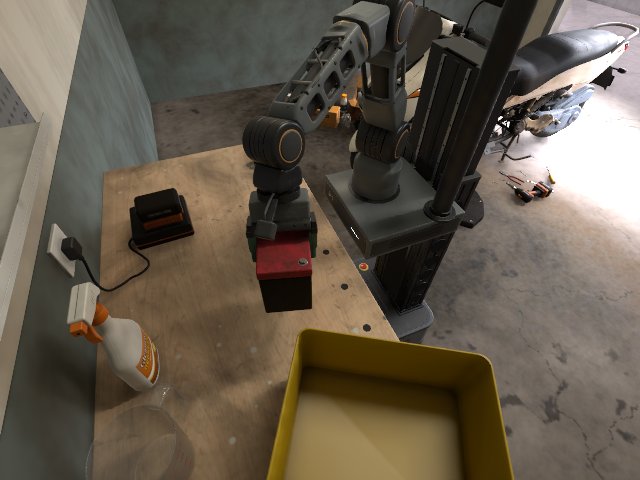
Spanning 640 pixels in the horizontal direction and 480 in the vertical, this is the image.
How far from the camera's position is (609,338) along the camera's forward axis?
1.70 m

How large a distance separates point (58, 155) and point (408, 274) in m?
1.16

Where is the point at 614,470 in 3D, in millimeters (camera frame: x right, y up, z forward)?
(1171, -917, 1324)

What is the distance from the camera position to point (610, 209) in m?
2.35

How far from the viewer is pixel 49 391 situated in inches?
20.76

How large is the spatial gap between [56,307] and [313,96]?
1.958ft

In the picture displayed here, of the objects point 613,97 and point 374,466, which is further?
point 613,97

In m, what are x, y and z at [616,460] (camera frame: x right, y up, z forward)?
(1.199, -0.892, 1.347)

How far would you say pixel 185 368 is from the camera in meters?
0.69

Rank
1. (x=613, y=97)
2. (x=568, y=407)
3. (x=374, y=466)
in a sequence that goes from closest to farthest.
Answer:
(x=374, y=466) → (x=568, y=407) → (x=613, y=97)

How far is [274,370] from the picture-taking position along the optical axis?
0.69 meters

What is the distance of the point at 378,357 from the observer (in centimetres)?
61.0

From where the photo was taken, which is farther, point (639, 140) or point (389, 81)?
point (639, 140)

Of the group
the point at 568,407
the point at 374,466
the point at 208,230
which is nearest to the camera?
the point at 374,466

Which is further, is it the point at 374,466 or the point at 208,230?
the point at 208,230

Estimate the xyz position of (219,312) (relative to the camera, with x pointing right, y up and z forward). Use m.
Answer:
(-0.235, -0.169, 0.778)

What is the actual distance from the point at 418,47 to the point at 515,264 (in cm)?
136.5

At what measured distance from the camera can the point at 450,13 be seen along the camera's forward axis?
3.81 meters

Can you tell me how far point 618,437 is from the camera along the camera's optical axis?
4.600 feet

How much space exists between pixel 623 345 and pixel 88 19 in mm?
3080

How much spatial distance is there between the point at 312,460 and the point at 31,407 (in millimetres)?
440

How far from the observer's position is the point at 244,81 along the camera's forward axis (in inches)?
136.79

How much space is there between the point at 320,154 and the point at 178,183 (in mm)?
1795
